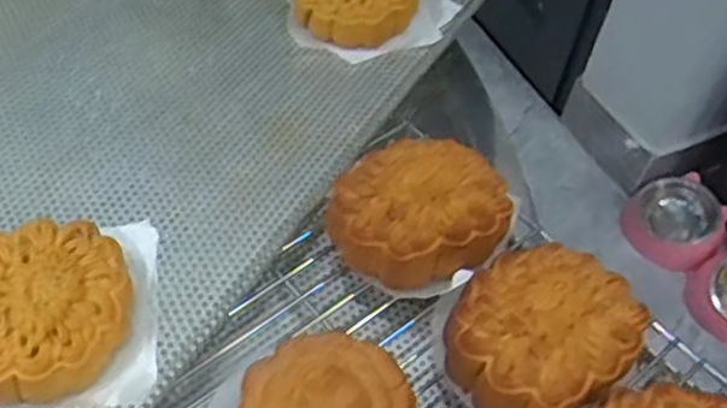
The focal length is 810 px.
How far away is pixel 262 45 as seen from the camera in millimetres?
519

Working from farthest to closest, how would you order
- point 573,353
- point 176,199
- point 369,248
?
point 176,199 → point 369,248 → point 573,353

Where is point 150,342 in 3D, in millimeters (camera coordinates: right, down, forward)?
(-100, 65, 372)

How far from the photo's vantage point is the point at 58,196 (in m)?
0.43

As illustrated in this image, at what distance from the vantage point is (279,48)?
518 millimetres

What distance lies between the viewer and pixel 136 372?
14.23 inches

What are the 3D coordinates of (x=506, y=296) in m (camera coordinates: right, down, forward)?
(0.063, 0.041, 0.365)

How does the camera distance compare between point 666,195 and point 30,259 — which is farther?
point 666,195

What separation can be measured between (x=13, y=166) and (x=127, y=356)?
0.469 ft

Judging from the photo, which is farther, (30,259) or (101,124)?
(101,124)

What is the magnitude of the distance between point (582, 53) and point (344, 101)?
3.840 feet

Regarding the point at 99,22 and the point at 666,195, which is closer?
the point at 99,22

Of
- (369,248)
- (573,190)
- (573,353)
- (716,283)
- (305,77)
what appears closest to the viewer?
(573,353)

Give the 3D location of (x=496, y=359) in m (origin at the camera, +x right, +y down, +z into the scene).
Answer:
(0.056, 0.066, 0.350)

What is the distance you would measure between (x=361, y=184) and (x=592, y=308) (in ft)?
0.40

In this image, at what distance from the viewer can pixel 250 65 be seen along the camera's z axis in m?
0.51

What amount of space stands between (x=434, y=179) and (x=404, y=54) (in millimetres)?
156

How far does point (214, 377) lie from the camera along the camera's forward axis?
402 mm

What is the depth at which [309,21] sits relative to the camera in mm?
524

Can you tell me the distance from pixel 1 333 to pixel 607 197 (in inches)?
51.23

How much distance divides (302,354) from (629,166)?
131.4 cm

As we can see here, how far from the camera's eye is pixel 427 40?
532 mm

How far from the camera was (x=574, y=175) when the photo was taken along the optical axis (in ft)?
4.98
